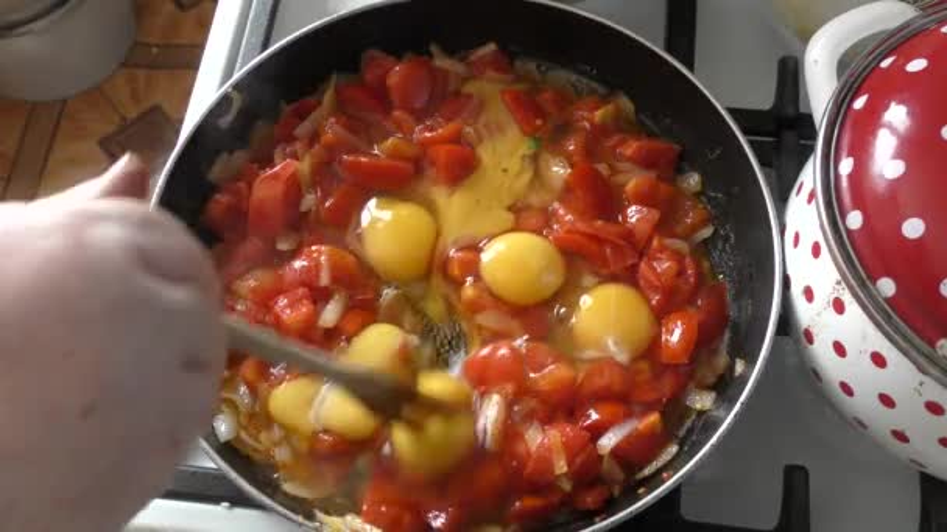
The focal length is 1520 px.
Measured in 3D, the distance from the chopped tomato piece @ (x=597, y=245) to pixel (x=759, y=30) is 12 centimetres.
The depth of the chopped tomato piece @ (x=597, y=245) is 64 centimetres.
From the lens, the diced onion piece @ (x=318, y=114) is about 68 centimetres away.
